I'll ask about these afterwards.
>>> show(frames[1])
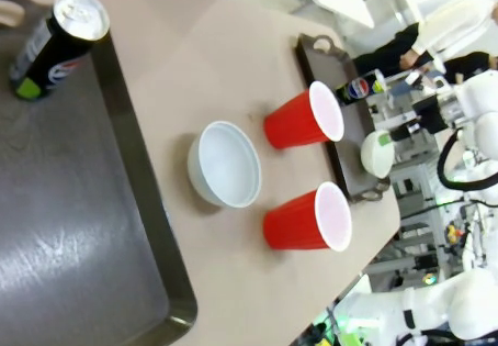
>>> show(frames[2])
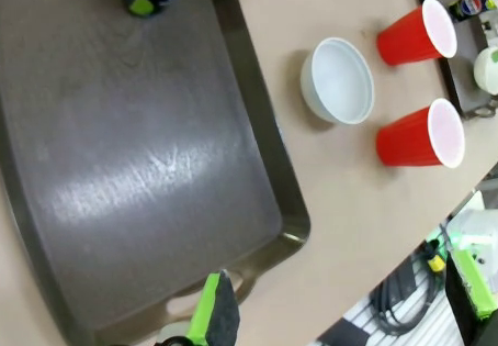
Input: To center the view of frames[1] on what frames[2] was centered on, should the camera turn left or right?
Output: left
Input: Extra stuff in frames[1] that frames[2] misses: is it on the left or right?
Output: right
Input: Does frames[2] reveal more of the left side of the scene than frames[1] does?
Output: yes
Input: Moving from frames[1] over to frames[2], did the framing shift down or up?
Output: down
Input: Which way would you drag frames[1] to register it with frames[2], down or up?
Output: up
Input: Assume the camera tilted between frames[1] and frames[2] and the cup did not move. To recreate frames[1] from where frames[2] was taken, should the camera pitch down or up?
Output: up
